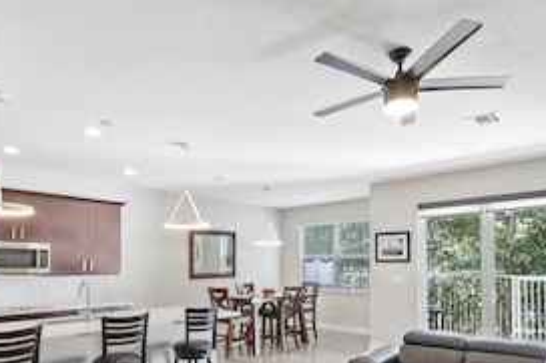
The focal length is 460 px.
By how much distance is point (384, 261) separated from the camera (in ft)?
22.4

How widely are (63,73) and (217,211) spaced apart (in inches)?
226

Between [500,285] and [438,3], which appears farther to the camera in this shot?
[500,285]

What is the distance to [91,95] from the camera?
11.7 feet

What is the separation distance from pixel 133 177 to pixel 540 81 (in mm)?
5124

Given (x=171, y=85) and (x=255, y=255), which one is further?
(x=255, y=255)

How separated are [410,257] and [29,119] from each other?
5068 millimetres

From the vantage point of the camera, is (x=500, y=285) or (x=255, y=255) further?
(x=255, y=255)

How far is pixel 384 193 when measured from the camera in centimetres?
704

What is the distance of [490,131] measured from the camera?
4.51 metres

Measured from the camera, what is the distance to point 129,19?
2545 millimetres

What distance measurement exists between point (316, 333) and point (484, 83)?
238 inches

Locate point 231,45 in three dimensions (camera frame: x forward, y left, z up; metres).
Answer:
(2.83, 0.24, 0.74)

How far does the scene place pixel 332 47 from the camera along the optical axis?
9.39ft

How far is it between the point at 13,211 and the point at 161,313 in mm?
1752

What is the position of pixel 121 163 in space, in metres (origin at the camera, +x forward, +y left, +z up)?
(5.77, 1.88, 0.16)

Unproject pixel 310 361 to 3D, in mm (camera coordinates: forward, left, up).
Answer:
(5934, -503, -2496)

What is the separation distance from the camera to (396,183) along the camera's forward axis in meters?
6.94

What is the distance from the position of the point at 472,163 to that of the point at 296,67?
3.62m

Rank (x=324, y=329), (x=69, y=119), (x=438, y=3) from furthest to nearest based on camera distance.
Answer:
(x=324, y=329), (x=69, y=119), (x=438, y=3)

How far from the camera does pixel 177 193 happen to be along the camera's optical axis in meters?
8.01

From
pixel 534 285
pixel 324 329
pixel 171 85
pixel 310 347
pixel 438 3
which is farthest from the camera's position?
pixel 324 329

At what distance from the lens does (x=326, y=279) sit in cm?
930
